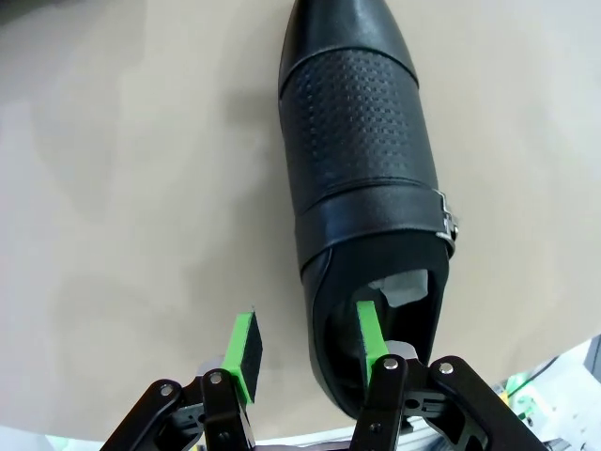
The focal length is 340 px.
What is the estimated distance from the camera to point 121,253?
21.9cm

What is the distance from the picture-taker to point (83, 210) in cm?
20.7

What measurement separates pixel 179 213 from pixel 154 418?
0.154m

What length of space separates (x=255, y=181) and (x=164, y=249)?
79 millimetres

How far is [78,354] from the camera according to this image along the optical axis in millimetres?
236

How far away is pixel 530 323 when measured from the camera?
11.26 inches

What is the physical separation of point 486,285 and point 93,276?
31.9 centimetres

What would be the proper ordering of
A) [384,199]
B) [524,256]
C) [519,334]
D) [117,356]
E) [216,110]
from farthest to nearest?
[519,334]
[524,256]
[117,356]
[216,110]
[384,199]

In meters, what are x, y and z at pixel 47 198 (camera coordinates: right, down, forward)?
(-0.186, -0.024, 0.200)

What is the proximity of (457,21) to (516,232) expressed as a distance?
7.06 inches

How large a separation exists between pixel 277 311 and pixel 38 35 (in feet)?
0.924

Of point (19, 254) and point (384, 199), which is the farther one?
point (19, 254)

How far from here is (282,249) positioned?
23.2 centimetres

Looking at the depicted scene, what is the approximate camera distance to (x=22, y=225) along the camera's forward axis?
0.661ft

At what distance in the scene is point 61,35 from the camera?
0.170 metres

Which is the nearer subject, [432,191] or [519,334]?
[432,191]

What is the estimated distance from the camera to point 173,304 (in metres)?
0.233

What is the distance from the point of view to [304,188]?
6.52 inches

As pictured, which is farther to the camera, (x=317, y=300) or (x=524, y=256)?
(x=524, y=256)

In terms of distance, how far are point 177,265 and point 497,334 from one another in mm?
291

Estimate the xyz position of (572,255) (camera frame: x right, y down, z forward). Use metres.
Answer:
(0.279, 0.024, 0.272)

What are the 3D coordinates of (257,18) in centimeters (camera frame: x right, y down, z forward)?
(-2.8, -13.7, 18.9)

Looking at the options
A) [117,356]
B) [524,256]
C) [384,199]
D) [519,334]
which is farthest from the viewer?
[519,334]
